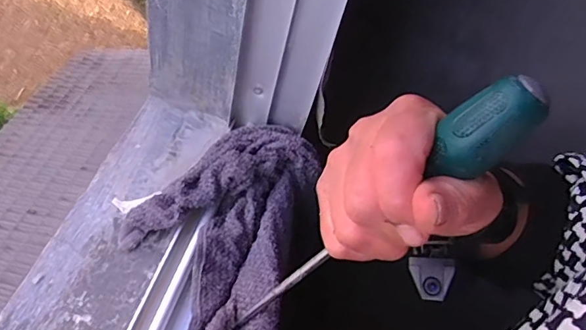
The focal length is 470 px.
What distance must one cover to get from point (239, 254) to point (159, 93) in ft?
0.711

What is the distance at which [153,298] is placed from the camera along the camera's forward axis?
367 millimetres

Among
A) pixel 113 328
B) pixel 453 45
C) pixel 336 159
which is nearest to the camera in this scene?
pixel 336 159

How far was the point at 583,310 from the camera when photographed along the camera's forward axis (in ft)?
0.772

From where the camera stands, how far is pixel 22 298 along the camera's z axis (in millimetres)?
360

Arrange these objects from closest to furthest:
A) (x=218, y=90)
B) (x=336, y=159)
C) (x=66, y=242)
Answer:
1. (x=336, y=159)
2. (x=66, y=242)
3. (x=218, y=90)

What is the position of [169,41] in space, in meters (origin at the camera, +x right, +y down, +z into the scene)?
(-0.119, -0.119, 0.440)

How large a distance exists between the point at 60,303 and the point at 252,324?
0.159 metres

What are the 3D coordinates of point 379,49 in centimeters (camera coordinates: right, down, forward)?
(13.0, -17.5, 71.2)

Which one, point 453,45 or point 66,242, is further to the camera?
point 453,45

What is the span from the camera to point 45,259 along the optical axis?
0.383 m

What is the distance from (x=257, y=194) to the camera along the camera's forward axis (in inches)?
15.90

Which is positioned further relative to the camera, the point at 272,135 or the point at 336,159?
the point at 272,135

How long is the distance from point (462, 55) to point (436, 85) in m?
0.057

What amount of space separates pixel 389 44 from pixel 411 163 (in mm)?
538

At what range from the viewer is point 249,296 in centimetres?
34.2

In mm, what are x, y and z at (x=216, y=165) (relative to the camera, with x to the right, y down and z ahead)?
(-65, 0, 398)

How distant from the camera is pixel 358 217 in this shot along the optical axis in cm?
22.8

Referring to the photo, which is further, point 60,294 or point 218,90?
point 218,90

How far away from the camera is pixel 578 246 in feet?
1.153

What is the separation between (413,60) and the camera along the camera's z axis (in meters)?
0.712

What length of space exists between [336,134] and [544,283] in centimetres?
43.9

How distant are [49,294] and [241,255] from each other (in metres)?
0.152
